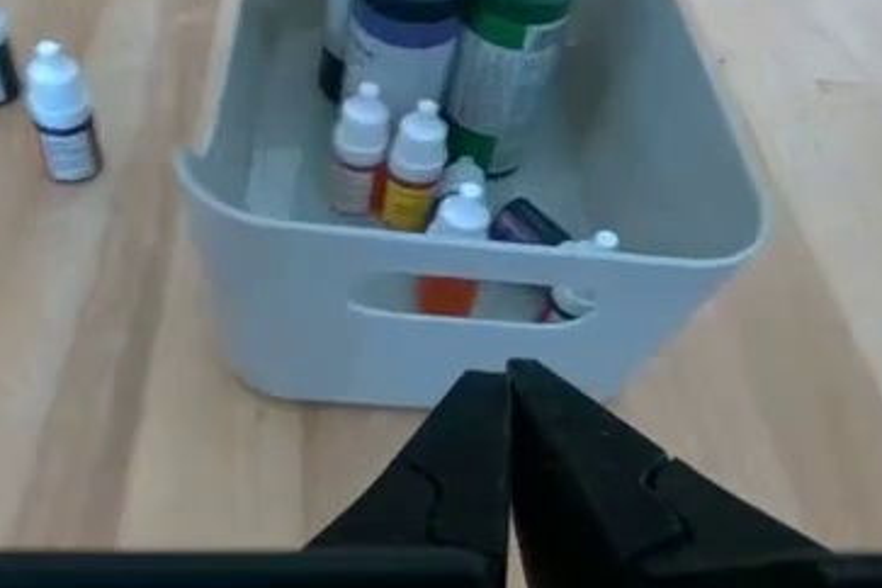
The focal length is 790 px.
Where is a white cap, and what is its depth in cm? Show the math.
Location: (54, 81)
Edge pixels: (58, 44), (58, 129)
Size in the image = 129 − 44 = 85 px
Actual size ≈ 2.6 cm
Distance from the camera = focal length × actual size / size in the image = 790 × 2.6 / 85 = 24.2 cm
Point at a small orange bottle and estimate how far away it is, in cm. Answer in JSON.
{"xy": [443, 295], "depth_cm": 21.5}
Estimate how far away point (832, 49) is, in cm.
40.1
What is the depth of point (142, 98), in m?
0.293
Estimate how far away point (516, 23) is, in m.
0.244
